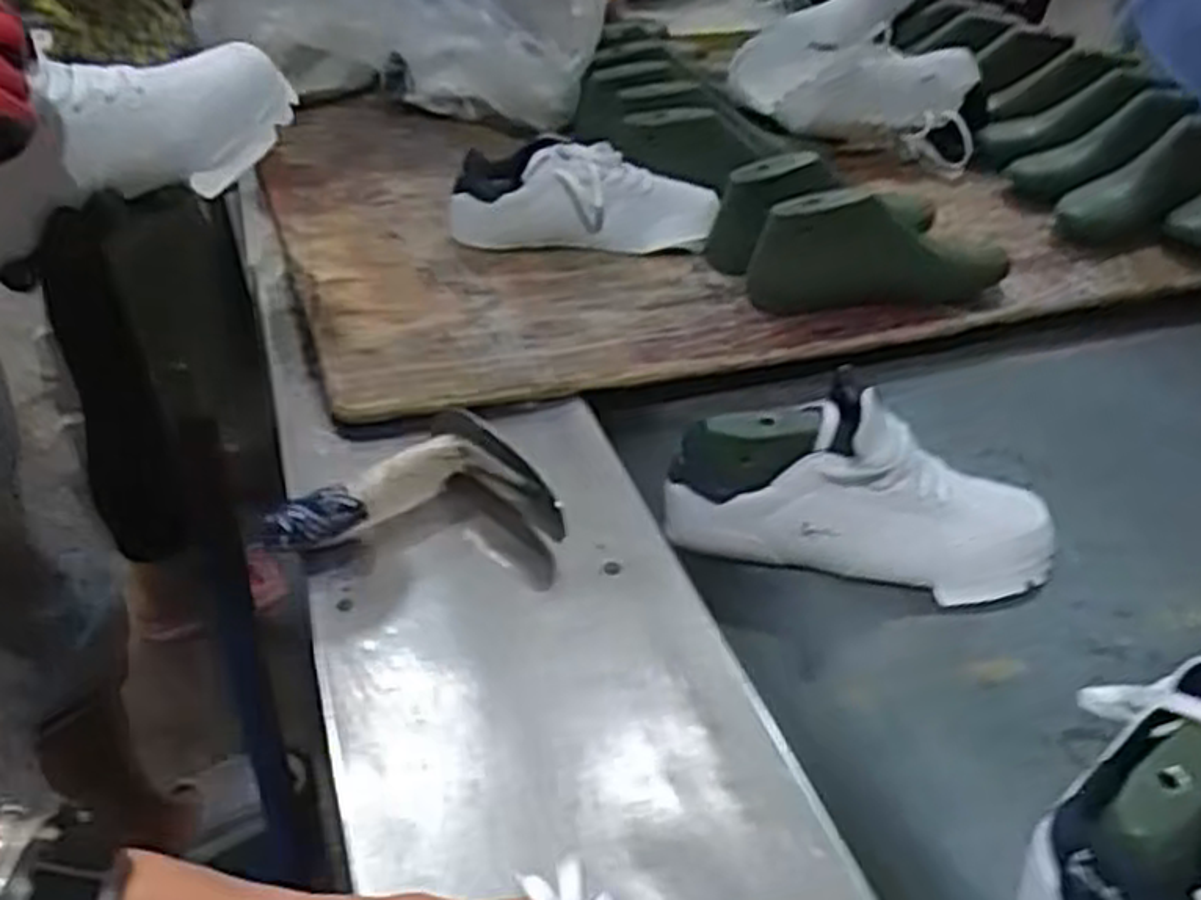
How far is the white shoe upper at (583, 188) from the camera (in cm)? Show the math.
Opposite edges: (451, 193), (718, 200)
True span ≈ 26.6 cm
Span in the image = √((718 − 451)² + (200 − 193)²) = 267 px
Focal length ≈ 1090 px
Distance = focal length × true span / span in the image = 1090 × 26.6 / 267 = 108.6 cm
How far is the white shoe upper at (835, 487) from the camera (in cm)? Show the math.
Opposite edges: (680, 440), (1053, 522)
True span ≈ 26.3 cm
Span in the image = √((1053 − 680)² + (522 − 440)²) = 382 px
Distance = focal length × true span / span in the image = 1090 × 26.3 / 382 = 75.0 cm
